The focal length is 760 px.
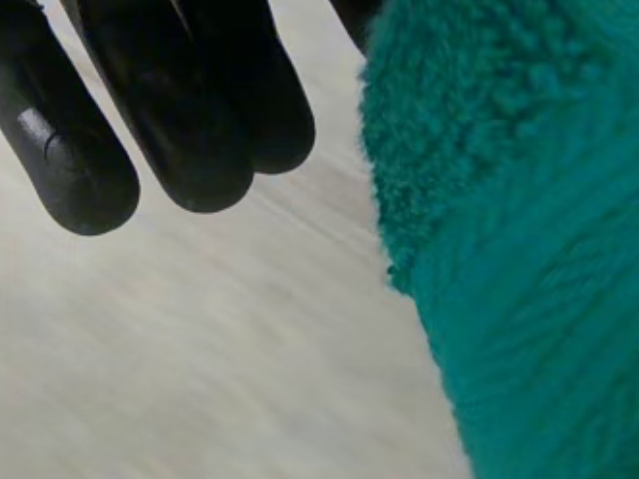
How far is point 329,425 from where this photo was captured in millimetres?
526

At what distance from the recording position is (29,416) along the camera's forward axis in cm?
53.6

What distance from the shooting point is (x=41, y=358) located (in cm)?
54.9

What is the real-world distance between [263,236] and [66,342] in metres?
0.164

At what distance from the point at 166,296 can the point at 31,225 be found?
12.6 centimetres

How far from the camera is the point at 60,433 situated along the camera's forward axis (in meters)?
0.531

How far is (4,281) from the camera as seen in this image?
0.570m

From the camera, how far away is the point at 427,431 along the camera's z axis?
1.713 ft

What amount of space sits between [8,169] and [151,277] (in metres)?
0.155

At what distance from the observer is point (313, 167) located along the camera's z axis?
1.940ft

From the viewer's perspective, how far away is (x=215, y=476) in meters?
0.518

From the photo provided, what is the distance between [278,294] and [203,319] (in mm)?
58

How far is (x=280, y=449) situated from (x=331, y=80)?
291mm

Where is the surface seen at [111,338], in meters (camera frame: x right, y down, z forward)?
(-0.153, 0.073, 0.552)

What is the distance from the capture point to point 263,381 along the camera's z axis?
537 millimetres

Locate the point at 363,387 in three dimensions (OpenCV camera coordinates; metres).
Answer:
(0.031, 0.103, 0.533)

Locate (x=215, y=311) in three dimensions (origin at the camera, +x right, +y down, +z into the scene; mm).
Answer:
(-76, 53, 555)
